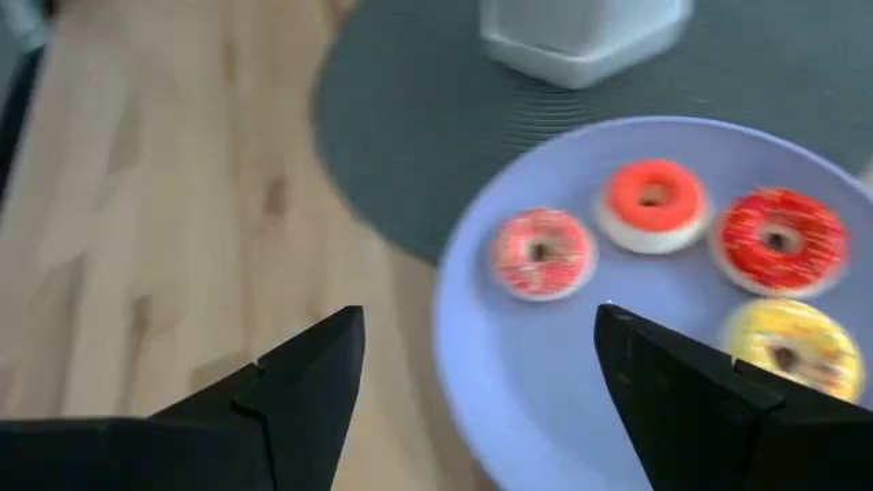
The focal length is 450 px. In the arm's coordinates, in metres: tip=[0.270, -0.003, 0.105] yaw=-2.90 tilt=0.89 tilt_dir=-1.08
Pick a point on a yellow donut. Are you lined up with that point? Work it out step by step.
Yellow donut: pixel (791, 343)
Going straight down, the gripper lands at: (535, 402)
Error right in the picture ≈ 0.104 m
Error up in the picture ≈ 0.015 m
Picture right, in the arm's axes = (cos(yaw), sin(yaw)) = (cos(-2.90), sin(-2.90)) = (-0.971, -0.239)
Picture up, in the arm's axes = (-sin(yaw), cos(yaw)) = (0.239, -0.971)
Move = error right · picture right + error up · picture up = 0.104 · (-0.971, -0.239) + 0.015 · (0.239, -0.971) = (-0.097, -0.039) m
Target = tip + move = (0.270, -0.003) + (-0.097, -0.039) = (0.173, -0.042) m
Length of the move = √((-0.097)² + (-0.039)²) = 0.105 m
Lined up (within 0.02 m)? 0.105 ≥ 0.02, so no
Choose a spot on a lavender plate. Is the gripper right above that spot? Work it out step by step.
Lavender plate: pixel (573, 397)
Going straight down, the gripper lands at: (535, 402)
Error right in the picture ≈ 0.018 m
Error up in the picture ≈ 0.002 m
Picture right, in the arm's axes = (cos(yaw), sin(yaw)) = (cos(-2.90), sin(-2.90)) = (-0.971, -0.239)
Picture up, in the arm's axes = (-sin(yaw), cos(yaw)) = (0.239, -0.971)
Move = error right · picture right + error up · picture up = 0.018 · (-0.971, -0.239) + 0.002 · (0.239, -0.971) = (-0.017, -0.006) m
Target = tip + move = (0.270, -0.003) + (-0.017, -0.006) = (0.253, -0.009) m
Length of the move = √((-0.017)² + (-0.006)²) = 0.018 m
Lined up (within 0.02 m)? 0.018 < 0.02, so yes
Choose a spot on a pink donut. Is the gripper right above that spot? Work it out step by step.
Pink donut: pixel (542, 253)
Going straight down, the gripper lands at: (535, 402)
Error right in the picture ≈ 0.012 m
Error up in the picture ≈ 0.068 m
Picture right, in the arm's axes = (cos(yaw), sin(yaw)) = (cos(-2.90), sin(-2.90)) = (-0.971, -0.239)
Picture up, in the arm's axes = (-sin(yaw), cos(yaw)) = (0.239, -0.971)
Move = error right · picture right + error up · picture up = 0.012 · (-0.971, -0.239) + 0.068 · (0.239, -0.971) = (0.005, -0.069) m
Target = tip + move = (0.270, -0.003) + (0.005, -0.069) = (0.275, -0.072) m
Length of the move = √(0.005² + (-0.069)²) = 0.069 m
Lined up (within 0.02 m)? 0.069 ≥ 0.02, so no
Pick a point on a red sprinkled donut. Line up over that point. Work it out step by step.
Red sprinkled donut: pixel (778, 242)
Going straight down, the gripper lands at: (535, 402)
Error right in the picture ≈ 0.111 m
Error up in the picture ≈ 0.057 m
Picture right, in the arm's axes = (cos(yaw), sin(yaw)) = (cos(-2.90), sin(-2.90)) = (-0.971, -0.239)
Picture up, in the arm's axes = (-sin(yaw), cos(yaw)) = (0.239, -0.971)
Move = error right · picture right + error up · picture up = 0.111 · (-0.971, -0.239) + 0.057 · (0.239, -0.971) = (-0.094, -0.082) m
Target = tip + move = (0.270, -0.003) + (-0.094, -0.082) = (0.176, -0.085) m
Length of the move = √((-0.094)² + (-0.082)²) = 0.125 m
Lined up before the move (within 0.02 m)? 0.125 ≥ 0.02, so no
